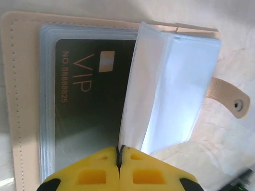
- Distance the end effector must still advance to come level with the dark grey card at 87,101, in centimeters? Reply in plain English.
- Along where the gripper points, the separation between its tips and the dark grey card at 87,101 is 2.3 centimeters.
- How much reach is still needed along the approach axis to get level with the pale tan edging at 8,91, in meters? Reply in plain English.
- The pale tan edging at 8,91 lies ahead of the gripper tips, along the gripper axis, by 0.007 meters.
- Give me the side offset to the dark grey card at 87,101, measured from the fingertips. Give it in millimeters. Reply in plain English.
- Taken left-right from the claw, the dark grey card at 87,101 is located 18 millimeters to the left.
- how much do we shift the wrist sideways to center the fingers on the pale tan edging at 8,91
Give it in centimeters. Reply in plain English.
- The side offset from the fingertips to the pale tan edging at 8,91 works out to 5.0 centimeters to the left.
